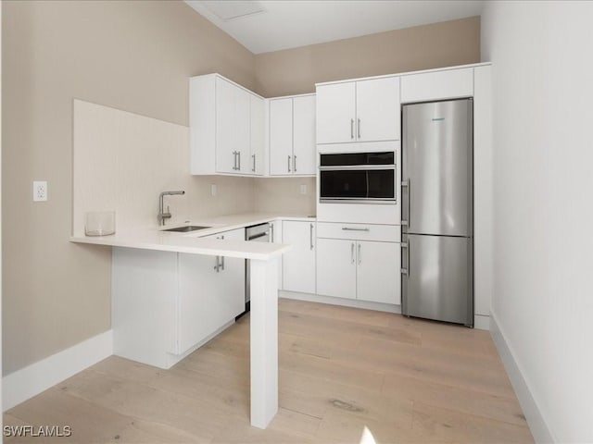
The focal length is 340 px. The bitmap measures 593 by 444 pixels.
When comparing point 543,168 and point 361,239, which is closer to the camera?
point 543,168

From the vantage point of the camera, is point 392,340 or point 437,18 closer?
point 392,340

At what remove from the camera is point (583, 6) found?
115 centimetres

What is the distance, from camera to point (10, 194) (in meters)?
1.81

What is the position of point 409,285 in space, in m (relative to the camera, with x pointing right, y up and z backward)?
(1.04, -0.59, -3.10)

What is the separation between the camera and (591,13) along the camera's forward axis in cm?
109

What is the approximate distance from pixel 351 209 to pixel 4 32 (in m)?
2.72

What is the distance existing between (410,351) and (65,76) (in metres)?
2.96

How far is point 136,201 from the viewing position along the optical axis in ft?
8.50

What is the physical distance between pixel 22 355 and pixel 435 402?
91.4 inches

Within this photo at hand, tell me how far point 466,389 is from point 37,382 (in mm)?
2503

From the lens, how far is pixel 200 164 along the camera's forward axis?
3.13m

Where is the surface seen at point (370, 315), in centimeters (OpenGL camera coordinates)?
(70, -89, -319)

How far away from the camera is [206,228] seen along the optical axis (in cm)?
270

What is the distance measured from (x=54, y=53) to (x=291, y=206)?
270cm

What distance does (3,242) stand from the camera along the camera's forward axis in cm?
178

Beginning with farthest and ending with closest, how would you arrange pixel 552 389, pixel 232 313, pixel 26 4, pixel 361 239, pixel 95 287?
pixel 361 239 > pixel 232 313 > pixel 95 287 > pixel 26 4 > pixel 552 389

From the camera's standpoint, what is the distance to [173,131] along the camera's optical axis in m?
2.95

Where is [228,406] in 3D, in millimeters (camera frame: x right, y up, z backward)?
(-373, -1014, -1842)

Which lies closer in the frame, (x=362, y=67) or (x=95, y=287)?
(x=95, y=287)

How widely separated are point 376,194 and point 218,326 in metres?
1.81

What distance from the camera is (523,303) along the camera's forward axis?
1860mm

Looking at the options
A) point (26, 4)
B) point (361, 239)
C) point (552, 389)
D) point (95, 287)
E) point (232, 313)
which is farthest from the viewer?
point (361, 239)
